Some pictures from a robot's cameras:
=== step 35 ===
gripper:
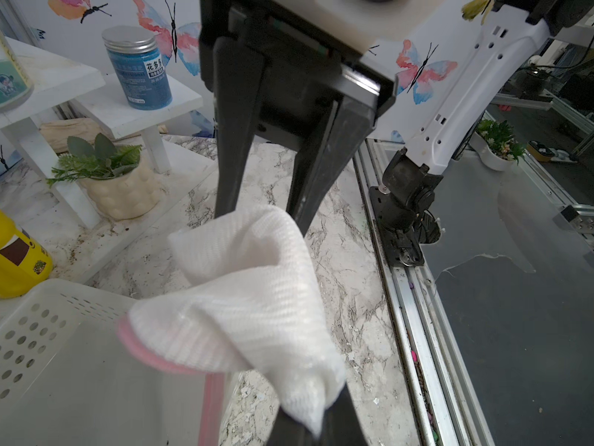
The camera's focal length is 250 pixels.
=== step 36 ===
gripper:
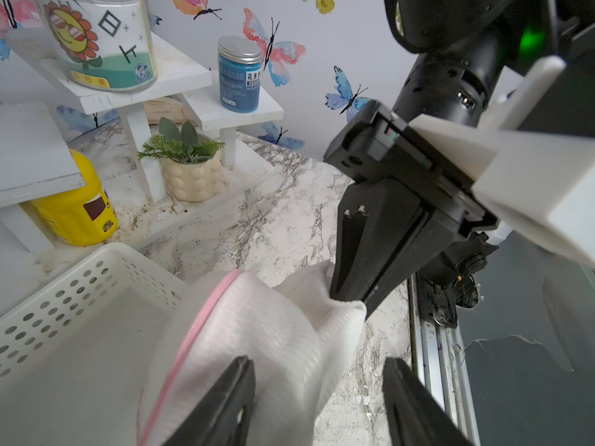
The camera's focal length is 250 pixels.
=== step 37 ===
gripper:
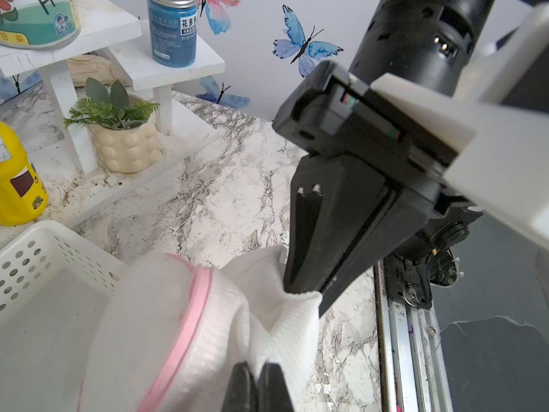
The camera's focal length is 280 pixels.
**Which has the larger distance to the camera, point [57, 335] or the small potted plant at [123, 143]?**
small potted plant at [123, 143]

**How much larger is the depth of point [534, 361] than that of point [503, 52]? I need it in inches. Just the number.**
15

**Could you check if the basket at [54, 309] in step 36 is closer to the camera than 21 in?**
yes

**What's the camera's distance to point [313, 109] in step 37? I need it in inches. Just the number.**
5

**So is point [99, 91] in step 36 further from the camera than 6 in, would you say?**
yes

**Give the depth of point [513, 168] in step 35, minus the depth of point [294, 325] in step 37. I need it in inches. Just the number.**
23

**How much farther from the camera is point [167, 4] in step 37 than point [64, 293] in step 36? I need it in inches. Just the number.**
2

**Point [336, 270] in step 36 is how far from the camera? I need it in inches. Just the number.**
6

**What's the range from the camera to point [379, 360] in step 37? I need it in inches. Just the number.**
16

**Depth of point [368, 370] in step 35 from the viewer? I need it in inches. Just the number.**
13

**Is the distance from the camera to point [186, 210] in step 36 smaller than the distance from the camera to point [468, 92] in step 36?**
no

